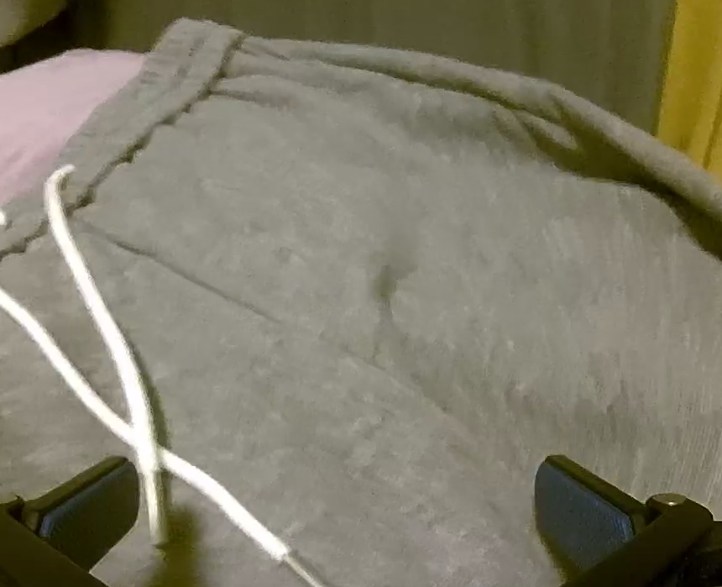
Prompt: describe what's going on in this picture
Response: a grey piece of clothing with a gathered waistband and pale cords fills most of the view. there's something pink at the left edge and something yellow at the upper right. two dark gripper fingers with bluish pads poke in from the bottom corners.

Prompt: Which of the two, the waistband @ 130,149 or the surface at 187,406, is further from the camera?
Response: the waistband @ 130,149

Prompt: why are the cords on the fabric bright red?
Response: they're not red, they're white

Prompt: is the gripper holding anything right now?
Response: no, its jaws are open with nothing held between them.

